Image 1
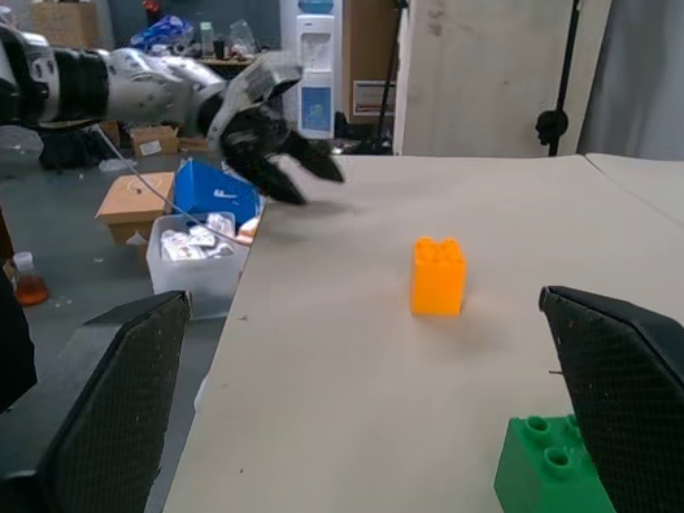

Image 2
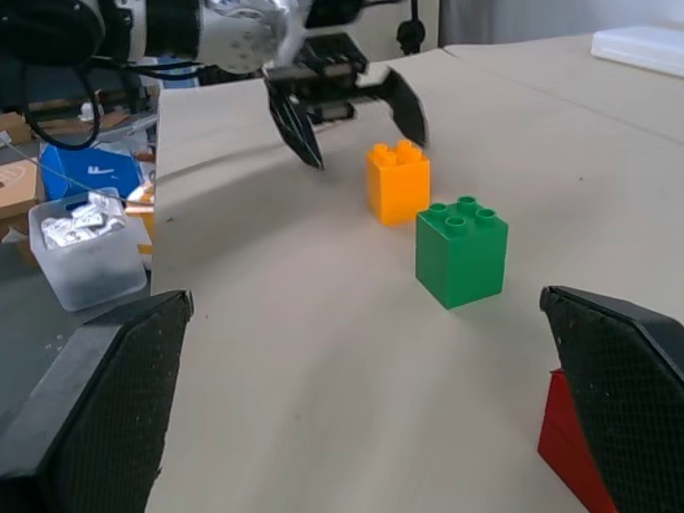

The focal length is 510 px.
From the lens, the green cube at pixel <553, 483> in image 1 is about 6.8 inches away.
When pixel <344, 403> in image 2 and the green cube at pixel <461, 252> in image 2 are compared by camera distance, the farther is the green cube at pixel <461, 252> in image 2.
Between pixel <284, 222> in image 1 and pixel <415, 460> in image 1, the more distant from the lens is pixel <284, 222> in image 1.
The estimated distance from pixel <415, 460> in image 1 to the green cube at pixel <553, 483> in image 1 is 2.6 inches.
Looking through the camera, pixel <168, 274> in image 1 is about 61.2 inches away.
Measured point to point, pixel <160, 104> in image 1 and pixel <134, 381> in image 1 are 16.9 inches apart.
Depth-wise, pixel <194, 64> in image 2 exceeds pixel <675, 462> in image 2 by 13.0 inches.
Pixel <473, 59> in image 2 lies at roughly 26.9 inches from the camera.
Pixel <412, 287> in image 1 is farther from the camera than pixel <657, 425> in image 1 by 10.4 inches.
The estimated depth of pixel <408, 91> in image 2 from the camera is 15.4 inches.
